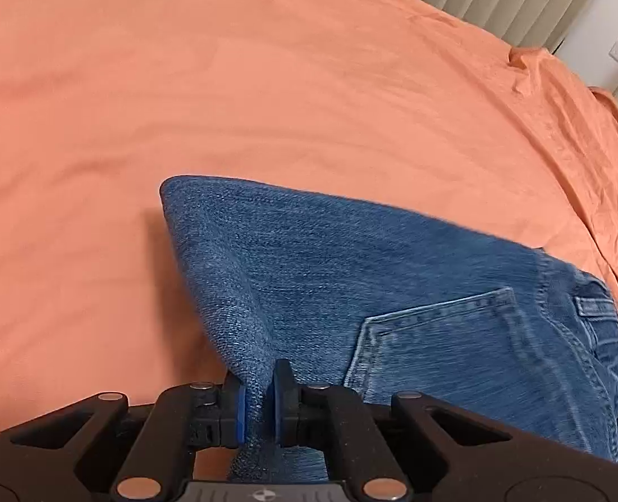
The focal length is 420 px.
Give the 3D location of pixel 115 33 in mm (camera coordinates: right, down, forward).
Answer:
(-151, -180, 281)

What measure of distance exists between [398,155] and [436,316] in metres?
0.17

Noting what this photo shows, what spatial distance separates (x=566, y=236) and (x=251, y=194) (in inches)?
14.88

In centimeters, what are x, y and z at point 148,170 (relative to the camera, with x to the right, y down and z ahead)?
(-8.2, -4.2, 20.2)

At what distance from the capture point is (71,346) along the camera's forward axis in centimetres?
13.4

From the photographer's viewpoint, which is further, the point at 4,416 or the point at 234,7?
the point at 234,7

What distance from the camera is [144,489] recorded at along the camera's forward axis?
0.184 ft

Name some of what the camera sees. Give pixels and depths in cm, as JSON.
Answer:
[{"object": "orange bed sheet", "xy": [36, 144], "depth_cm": 18.1}]

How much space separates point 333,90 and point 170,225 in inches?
9.42

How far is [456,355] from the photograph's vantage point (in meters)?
0.18

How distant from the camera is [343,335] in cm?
17.0

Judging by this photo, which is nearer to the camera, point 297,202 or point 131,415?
point 131,415

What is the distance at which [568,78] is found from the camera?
0.80 metres

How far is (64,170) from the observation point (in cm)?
17.9

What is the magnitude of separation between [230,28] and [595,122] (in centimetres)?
81.5

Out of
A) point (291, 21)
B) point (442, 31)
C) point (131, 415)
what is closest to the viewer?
point (131, 415)

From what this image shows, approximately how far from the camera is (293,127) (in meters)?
0.28

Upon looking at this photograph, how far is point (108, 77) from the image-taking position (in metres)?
0.24
